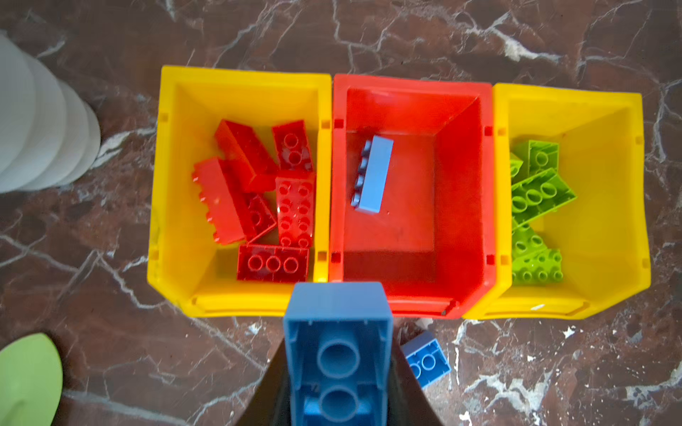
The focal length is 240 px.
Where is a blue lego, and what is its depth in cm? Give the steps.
Location: (339, 317)
Endpoints: (286, 354), (390, 354)
Size in the image = 390 − 286 = 104 px
True size ≈ 3.1 cm
Distance = focal length × true size ÷ size in the image = 240 × 3.1 ÷ 104 = 7.2 cm
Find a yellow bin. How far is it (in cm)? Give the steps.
Location: (595, 228)
Endpoints: (555, 317), (573, 90)
Size in the image = √((573 − 555)² + (317 − 90)²) = 228 px
True size ≈ 18.5 cm
Distance = focal length × true size ÷ size in the image = 240 × 18.5 ÷ 228 = 19.5 cm
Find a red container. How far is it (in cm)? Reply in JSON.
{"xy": [422, 247], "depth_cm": 24.8}
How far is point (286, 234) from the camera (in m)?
0.22
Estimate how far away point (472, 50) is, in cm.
26.3
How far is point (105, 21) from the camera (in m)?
0.24
